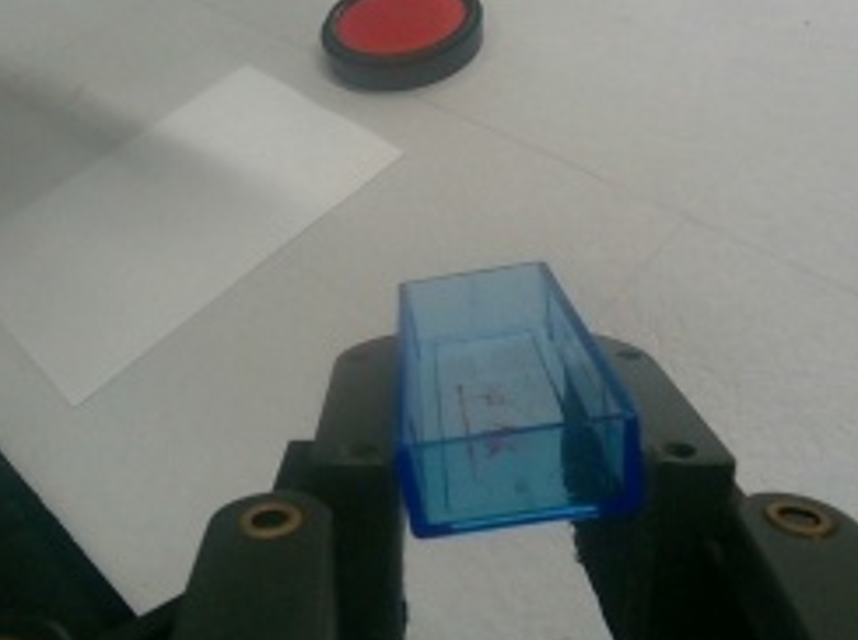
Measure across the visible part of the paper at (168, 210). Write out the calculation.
Physical size ≈ 14.7 cm
Opposite edges: (11, 332), (311, 101)
Size in pixels = sqrt((311 - 11)^2 + (332 - 101)^2) = 379 px
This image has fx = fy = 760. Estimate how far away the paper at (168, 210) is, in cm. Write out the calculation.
Distance from the camera = focal length * physical size / size in pixels = 760 * 14.7 / 379 = 29.5 cm
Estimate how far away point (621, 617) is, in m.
0.081
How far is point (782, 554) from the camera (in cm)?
6.6
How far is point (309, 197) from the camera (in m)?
0.282
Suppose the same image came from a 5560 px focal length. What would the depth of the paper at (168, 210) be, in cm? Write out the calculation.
Distance from the camera = focal length * physical size / size in pixels = 5560 * 14.7 / 379 = 215.7 cm
